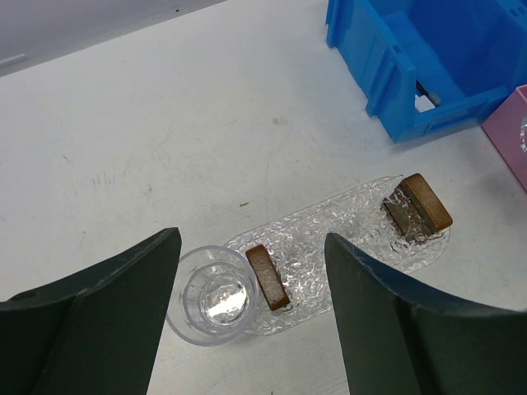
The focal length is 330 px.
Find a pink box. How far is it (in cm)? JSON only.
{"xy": [504, 127], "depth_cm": 39.1}
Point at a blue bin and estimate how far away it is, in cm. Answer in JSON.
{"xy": [462, 48], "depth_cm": 42.1}
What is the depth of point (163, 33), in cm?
51.3
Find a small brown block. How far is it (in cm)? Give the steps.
Position in the image: (269, 281)
Opposite edges: (254, 247), (281, 307)
Apparent span = √((281 - 254)² + (307 - 247)²) = 66 px
Physical span ≈ 5.7 cm
Distance from the camera = focal length · physical span / apparent span = 330 · 5.7 / 66 = 28.5 cm
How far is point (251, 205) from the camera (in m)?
0.400
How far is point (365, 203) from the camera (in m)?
0.393
